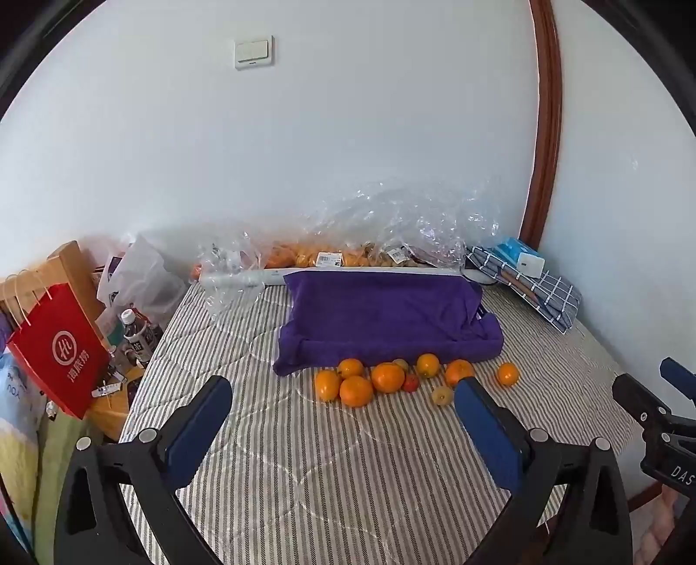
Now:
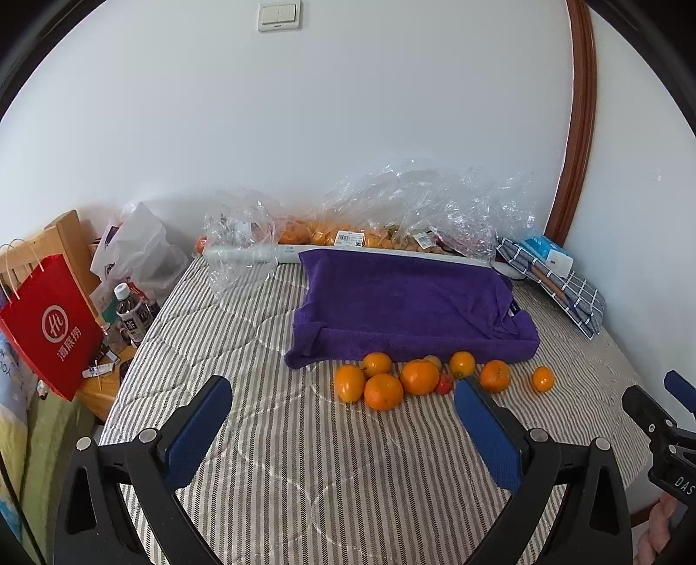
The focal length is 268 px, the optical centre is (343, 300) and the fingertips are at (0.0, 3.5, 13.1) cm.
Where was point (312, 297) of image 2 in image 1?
[295, 314]
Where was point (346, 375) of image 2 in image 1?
[324, 379]
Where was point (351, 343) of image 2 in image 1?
[330, 352]
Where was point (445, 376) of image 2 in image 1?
[412, 376]
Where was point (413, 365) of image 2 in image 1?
[381, 368]
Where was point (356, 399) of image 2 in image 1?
[333, 398]
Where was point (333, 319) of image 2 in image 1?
[314, 332]
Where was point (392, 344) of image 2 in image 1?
[366, 351]
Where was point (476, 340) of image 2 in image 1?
[443, 343]
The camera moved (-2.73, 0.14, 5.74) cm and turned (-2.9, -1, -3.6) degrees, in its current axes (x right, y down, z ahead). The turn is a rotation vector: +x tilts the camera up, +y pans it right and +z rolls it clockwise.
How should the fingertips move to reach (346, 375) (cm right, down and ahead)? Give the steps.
Same point in image 1: (324, 379)
Lens distortion: too large to triangulate
Depth ~ 27.0 cm
Right of the camera = (x - centre x) * depth / focal length = (346 - 343) * 27.0 / 268 = 0.3 cm
Down from the camera = (y - centre y) * depth / focal length = (375 - 300) * 27.0 / 268 = 7.6 cm
Offset = (right, down, depth) - fingertips = (0.3, 7.6, 27.0) - (0.0, 3.5, 13.1) = (0.3, 4.1, 13.9) cm
Between the fingers? no
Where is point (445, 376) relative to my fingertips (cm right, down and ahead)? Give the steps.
Same point in image 1: (412, 376)
Lens distortion: too large to triangulate
Depth ~ 28.1 cm
Right of the camera ~ 11.6 cm
Down from the camera ~ 8.6 cm
Offset = (right, down, depth) - fingertips = (11.6, 8.6, 28.1) - (0.0, 3.5, 13.1) = (11.6, 5.1, 15.0) cm
Between the fingers? no
